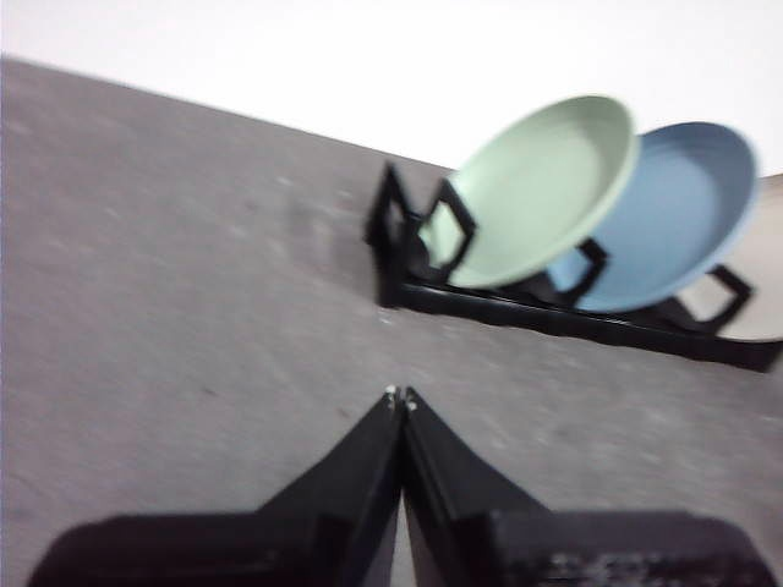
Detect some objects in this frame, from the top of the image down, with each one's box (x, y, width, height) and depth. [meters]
light green plate: [420, 95, 219, 192], 0.471 m
blue plate: [547, 122, 209, 190], 0.487 m
black dish rack: [366, 163, 417, 209], 0.425 m

